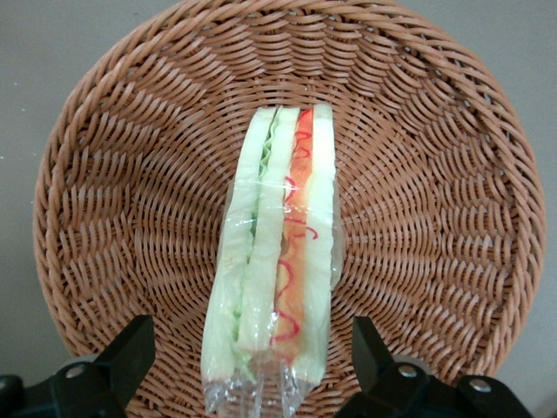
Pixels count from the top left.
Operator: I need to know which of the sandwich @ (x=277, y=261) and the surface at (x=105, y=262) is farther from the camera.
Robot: surface at (x=105, y=262)
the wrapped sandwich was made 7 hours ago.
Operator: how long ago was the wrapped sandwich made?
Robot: 7 hours ago
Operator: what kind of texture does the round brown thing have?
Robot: a woven wicker texture
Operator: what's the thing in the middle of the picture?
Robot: a sandwich in clear plastic
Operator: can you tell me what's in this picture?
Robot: a sandwich in clear plastic wrap lies in a round brown wicker basket on a grey surface, with two black gripper fingers at the bottom.
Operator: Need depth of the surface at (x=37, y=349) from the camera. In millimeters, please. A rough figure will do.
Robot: 271
